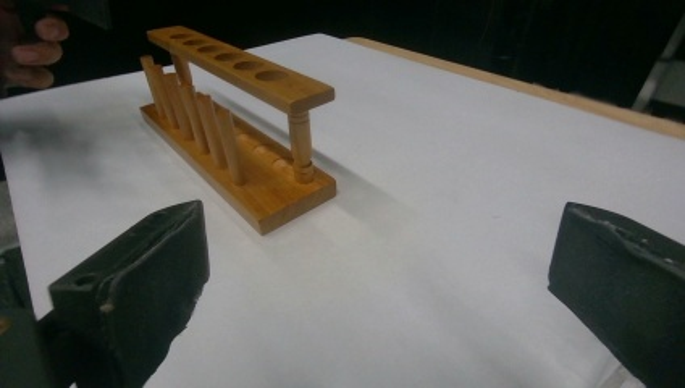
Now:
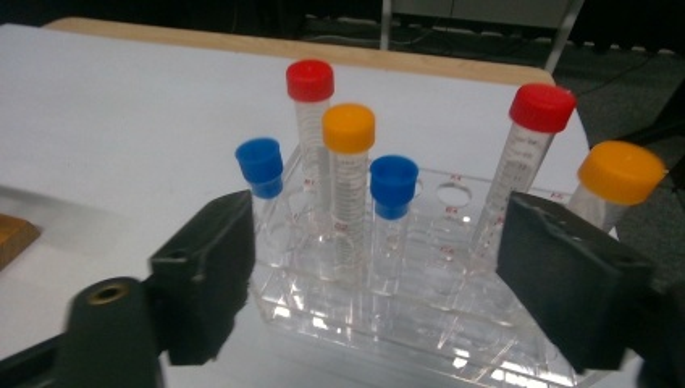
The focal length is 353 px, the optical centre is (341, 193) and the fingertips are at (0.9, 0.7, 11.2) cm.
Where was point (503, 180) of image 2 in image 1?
out of view
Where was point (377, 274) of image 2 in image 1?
out of view
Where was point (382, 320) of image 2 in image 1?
out of view
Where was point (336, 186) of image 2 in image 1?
out of view
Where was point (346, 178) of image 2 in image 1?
out of view
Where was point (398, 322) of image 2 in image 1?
out of view
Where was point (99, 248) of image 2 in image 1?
[385, 227]
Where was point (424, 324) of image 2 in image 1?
out of view
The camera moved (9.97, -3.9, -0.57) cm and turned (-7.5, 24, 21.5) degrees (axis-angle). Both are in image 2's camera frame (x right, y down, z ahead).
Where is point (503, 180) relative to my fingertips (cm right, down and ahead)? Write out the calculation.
Match in image 1: out of view, so can't triangulate
Depth by eye: about 15.8 cm
Right of the camera = (x - centre x) * depth / focal length = (503 - 341) * 15.8 / 353 = 7.3 cm
Down from the camera = (y - centre y) * depth / focal length = (180 - 193) * 15.8 / 353 = -0.6 cm
Offset = (right, down, depth) - fingertips = (7.3, -0.6, 15.8) - (0.9, 0.7, 11.2) = (6.4, -1.3, 4.6) cm
Between the fingers? no
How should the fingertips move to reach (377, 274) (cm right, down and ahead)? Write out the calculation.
Match in image 1: out of view, so can't triangulate
Depth by eye: about 16.0 cm
Right of the camera = (x - centre x) * depth / focal length = (377 - 341) * 16.0 / 353 = 1.6 cm
Down from the camera = (y - centre y) * depth / focal length = (274 - 193) * 16.0 / 353 = 3.7 cm
Offset = (right, down, depth) - fingertips = (1.6, 3.7, 16.0) - (0.9, 0.7, 11.2) = (0.7, 3.0, 4.8) cm
Between the fingers? no
